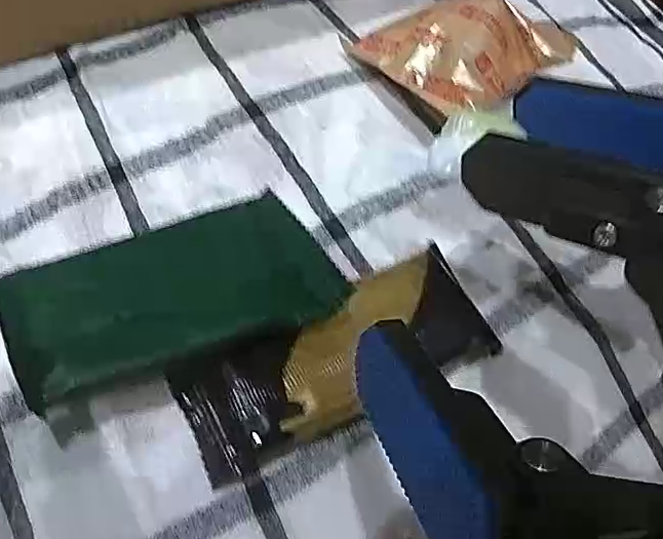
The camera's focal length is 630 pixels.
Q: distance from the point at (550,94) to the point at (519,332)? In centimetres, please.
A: 7.8 cm
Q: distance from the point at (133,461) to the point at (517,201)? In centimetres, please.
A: 10.9 cm
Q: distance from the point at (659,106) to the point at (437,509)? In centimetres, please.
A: 10.4 cm
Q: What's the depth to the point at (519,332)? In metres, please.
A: 0.197 m
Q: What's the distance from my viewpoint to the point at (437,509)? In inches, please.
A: 3.5 in
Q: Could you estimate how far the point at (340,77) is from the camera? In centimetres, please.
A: 23.6 cm
